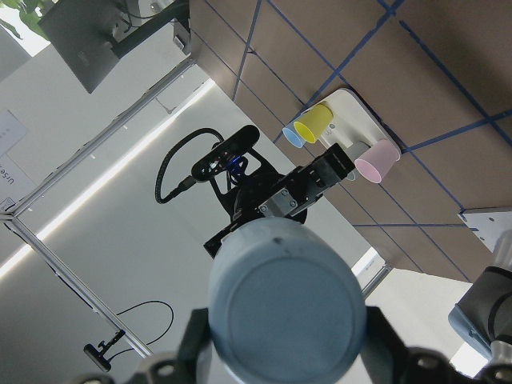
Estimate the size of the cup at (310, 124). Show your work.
Actual size ~ 10.2 cm
Edge pixels: (300, 135), (328, 108)
Size in pixels = sqrt((328 - 300)**2 + (135 - 108)**2) = 39 px
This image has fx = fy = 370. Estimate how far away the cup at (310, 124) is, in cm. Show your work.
Depth = focal length * actual size / size in pixels = 370 * 10.2 / 39 = 96.8 cm
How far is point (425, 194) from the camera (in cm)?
92.5
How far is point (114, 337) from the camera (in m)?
1.346
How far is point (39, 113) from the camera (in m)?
2.550
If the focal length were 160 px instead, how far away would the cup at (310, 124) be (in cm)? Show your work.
Depth = focal length * actual size / size in pixels = 160 * 10.2 / 39 = 41.8 cm
